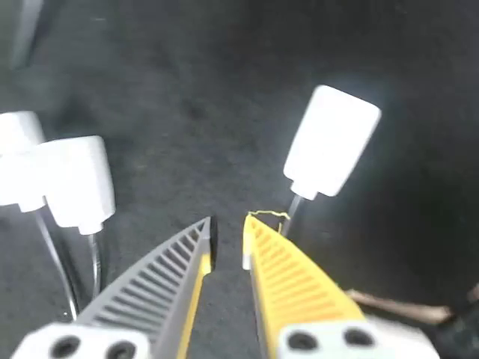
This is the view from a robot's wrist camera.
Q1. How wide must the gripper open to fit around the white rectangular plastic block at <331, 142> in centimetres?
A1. Around 3.5 centimeters.

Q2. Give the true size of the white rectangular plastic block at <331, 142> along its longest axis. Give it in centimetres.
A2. Around 6.0 centimeters.

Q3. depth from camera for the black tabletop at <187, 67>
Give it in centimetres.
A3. Around 18.5 centimeters.

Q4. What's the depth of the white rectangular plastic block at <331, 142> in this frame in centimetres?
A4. Around 17.7 centimeters.

